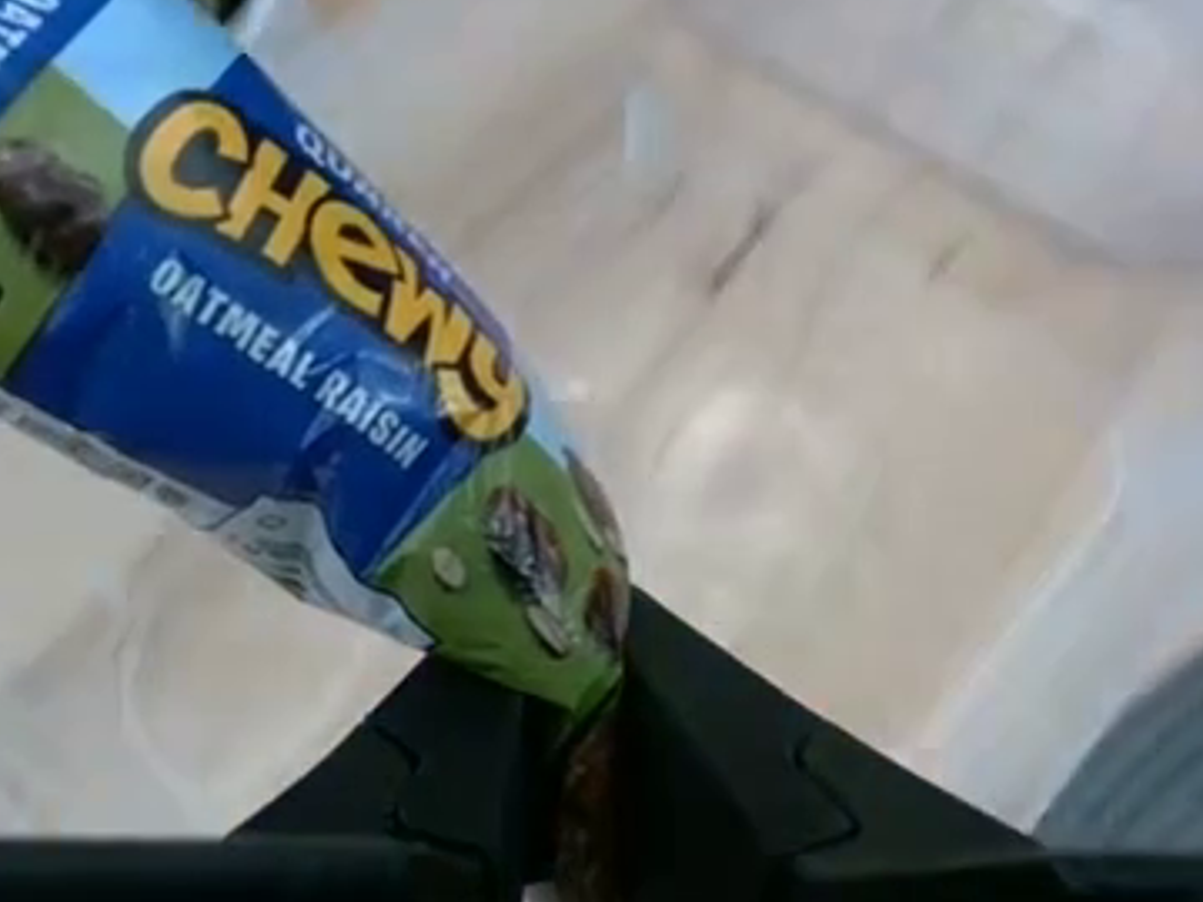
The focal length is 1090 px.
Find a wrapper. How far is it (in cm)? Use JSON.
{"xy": [95, 235], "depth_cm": 6.7}
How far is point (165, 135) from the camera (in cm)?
6.9
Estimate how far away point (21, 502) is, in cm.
21.9
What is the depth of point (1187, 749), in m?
0.184
